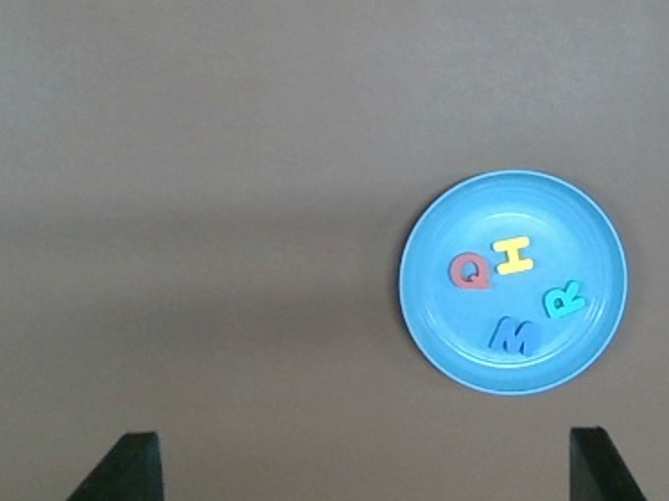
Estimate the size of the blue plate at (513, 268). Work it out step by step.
True span ≈ 19.6 cm
Edge pixels: (400, 282), (626, 282)
Apparent span = 626 − 400 = 226 px
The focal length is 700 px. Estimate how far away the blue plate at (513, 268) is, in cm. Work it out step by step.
Distance from the camera = focal length × true span / apparent span = 700 × 19.6 / 226 = 60.7 cm
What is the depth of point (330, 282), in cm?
62.1
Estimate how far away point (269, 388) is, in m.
0.629
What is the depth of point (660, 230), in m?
0.619
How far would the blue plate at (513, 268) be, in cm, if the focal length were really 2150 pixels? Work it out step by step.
Distance from the camera = focal length × true span / apparent span = 2150 × 19.6 / 226 = 186.5 cm
